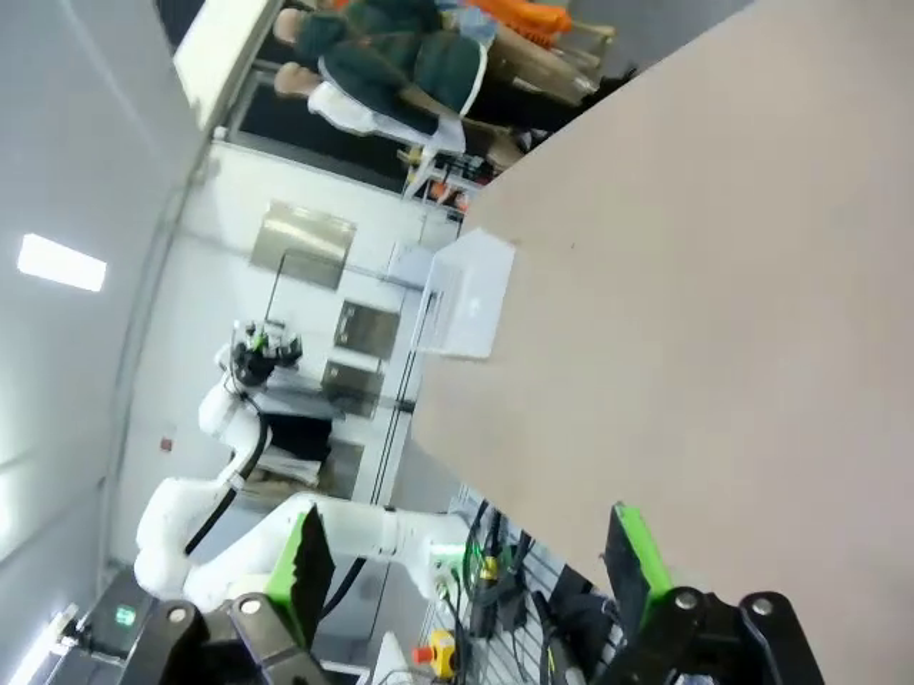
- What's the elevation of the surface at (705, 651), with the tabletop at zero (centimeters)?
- Approximately 21.3 cm
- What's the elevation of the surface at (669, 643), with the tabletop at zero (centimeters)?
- Approximately 22.7 cm
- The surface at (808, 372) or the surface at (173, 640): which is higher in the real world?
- The surface at (173, 640)
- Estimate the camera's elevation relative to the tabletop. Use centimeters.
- Approximately 30.9 cm
